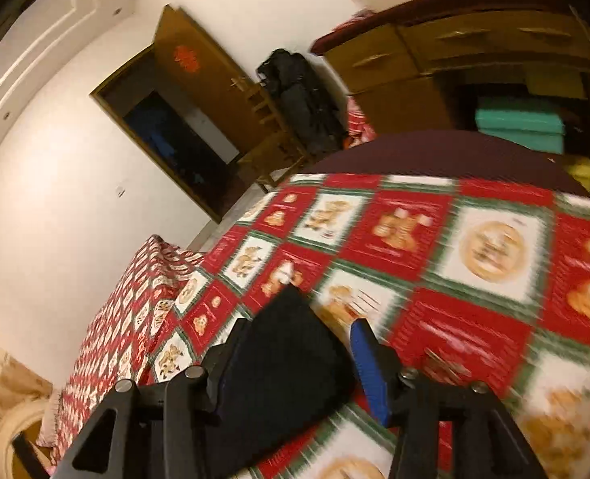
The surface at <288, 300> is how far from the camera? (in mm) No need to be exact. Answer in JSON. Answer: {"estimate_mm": 222}
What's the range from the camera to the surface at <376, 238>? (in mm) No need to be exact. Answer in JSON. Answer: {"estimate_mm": 243}
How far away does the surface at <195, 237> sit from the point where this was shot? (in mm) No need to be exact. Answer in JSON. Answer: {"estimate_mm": 2503}
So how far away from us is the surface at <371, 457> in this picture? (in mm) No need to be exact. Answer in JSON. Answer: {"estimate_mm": 107}
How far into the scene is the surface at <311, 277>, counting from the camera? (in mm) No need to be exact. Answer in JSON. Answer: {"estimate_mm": 267}
